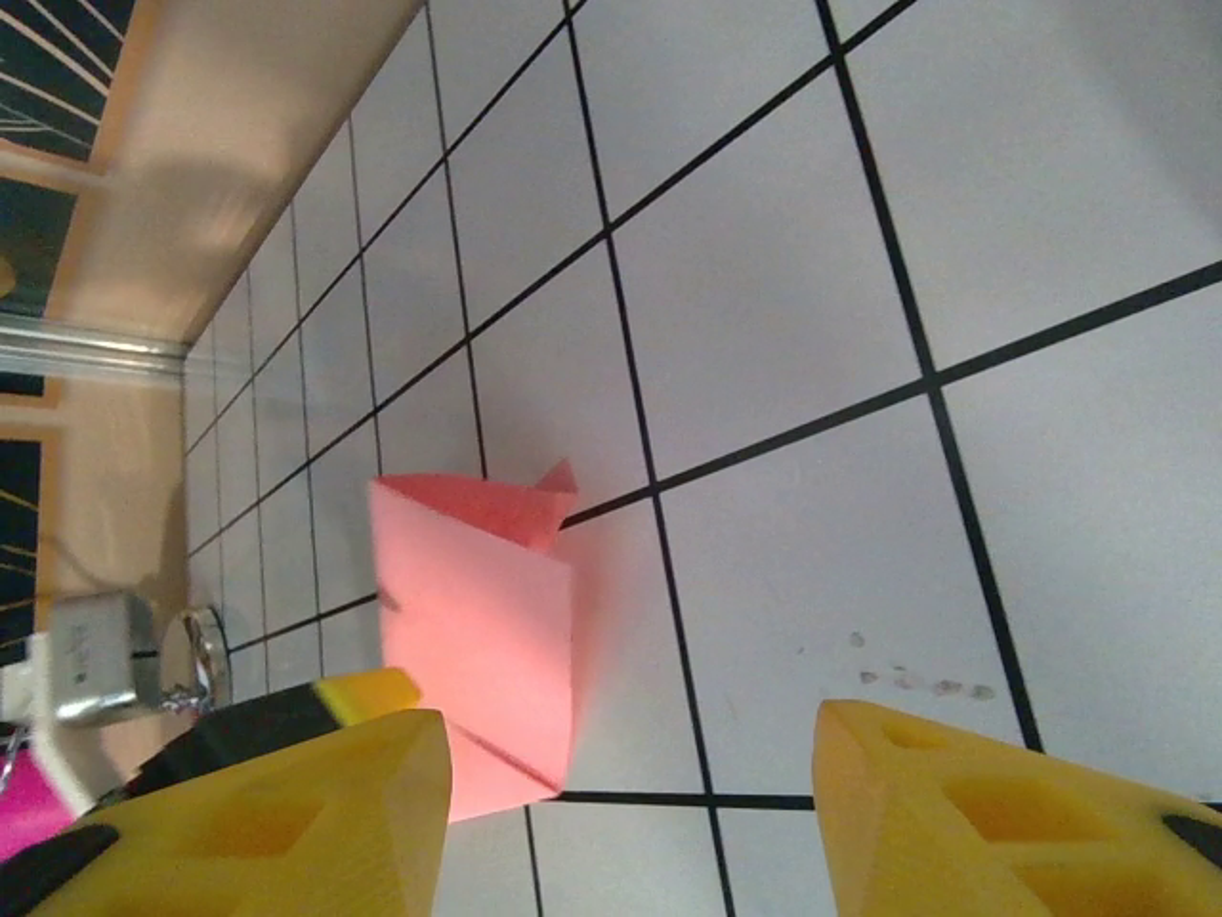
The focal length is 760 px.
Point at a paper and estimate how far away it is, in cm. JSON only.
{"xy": [478, 600], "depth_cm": 27.5}
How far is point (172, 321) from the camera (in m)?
0.728
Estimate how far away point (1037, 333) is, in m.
0.170
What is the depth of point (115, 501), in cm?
74.5
